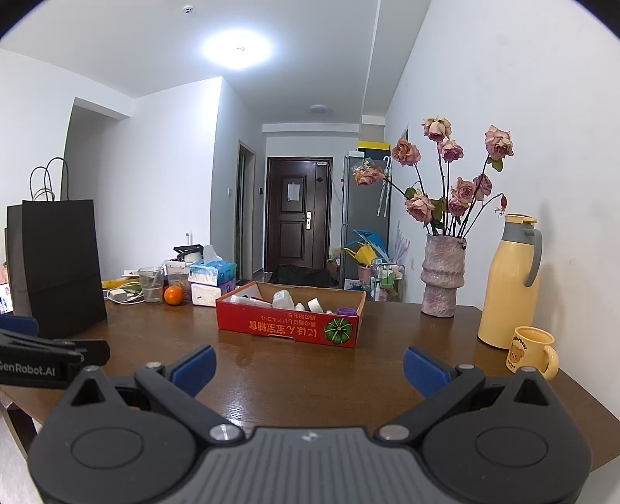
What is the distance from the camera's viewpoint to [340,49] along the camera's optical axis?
7.141 feet

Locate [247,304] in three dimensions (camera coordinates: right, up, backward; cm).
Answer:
(-14.2, -5.6, -63.7)

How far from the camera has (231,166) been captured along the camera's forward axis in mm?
3468

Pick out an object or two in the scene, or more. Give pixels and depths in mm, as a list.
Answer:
- red cardboard box [288,328]: 616 mm

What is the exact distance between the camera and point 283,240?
517.5 centimetres

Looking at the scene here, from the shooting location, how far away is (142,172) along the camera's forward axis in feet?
9.669

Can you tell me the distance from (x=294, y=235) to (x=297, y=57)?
3.169 m

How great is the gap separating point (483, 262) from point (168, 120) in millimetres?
3543

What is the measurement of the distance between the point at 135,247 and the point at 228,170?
155.2 centimetres

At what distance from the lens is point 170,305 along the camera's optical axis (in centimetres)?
81.3

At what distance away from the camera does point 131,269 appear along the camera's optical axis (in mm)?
3202

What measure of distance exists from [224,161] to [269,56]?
4.577ft

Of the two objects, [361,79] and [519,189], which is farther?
[361,79]

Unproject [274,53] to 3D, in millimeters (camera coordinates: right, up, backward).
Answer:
(-373, 2318, -2270)

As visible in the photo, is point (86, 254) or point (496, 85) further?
point (496, 85)

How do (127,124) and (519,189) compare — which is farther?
(127,124)

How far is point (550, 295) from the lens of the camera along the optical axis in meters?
0.570

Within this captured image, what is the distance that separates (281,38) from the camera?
1.997 metres
